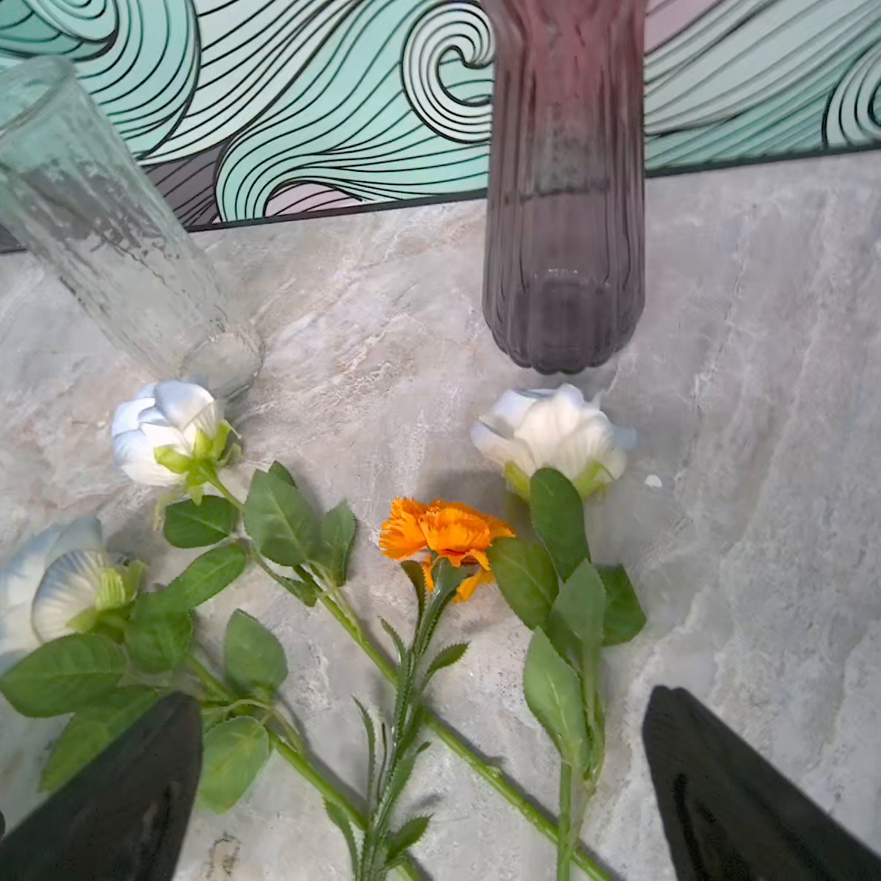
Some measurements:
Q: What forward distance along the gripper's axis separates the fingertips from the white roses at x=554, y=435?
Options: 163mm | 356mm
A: 163mm
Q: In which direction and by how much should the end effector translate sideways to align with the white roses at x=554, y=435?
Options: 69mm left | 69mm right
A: 69mm right
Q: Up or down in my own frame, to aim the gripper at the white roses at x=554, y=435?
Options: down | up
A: down
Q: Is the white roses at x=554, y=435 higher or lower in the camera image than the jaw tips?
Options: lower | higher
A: higher
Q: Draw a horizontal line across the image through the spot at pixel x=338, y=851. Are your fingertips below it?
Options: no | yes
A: no
